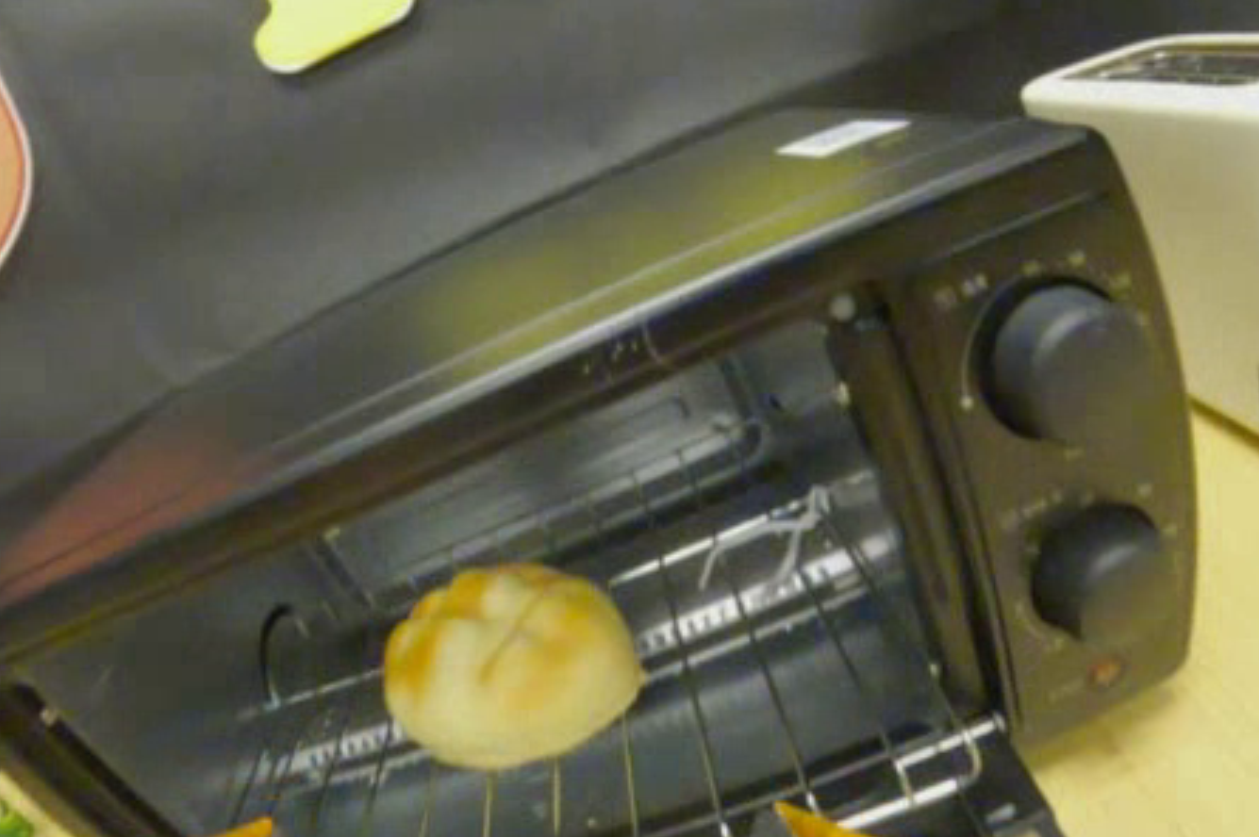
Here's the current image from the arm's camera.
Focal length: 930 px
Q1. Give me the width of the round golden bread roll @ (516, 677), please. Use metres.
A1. It measures about 0.063 metres.

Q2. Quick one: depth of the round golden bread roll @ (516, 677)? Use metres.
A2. It's 0.220 metres away.

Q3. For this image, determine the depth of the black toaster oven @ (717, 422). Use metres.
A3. 0.396 metres, roughly.

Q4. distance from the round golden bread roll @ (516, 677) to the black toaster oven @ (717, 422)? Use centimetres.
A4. Roughly 21.5 centimetres in a straight line.

